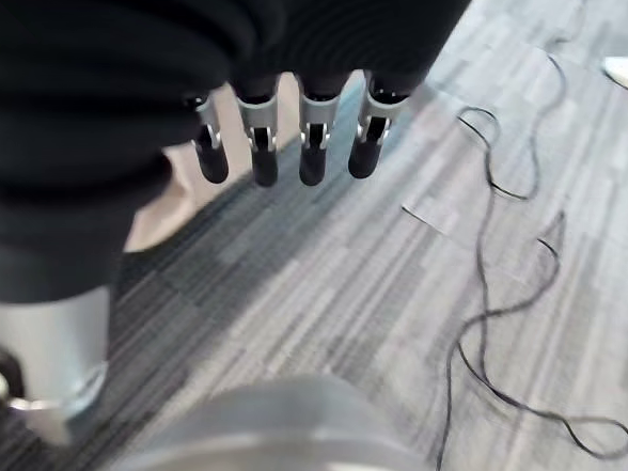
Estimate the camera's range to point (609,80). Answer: 100.3 cm
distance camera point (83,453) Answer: 44.4 cm
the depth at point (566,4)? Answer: 120.6 cm
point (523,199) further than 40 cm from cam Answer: Yes
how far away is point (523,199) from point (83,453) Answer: 92.6 cm
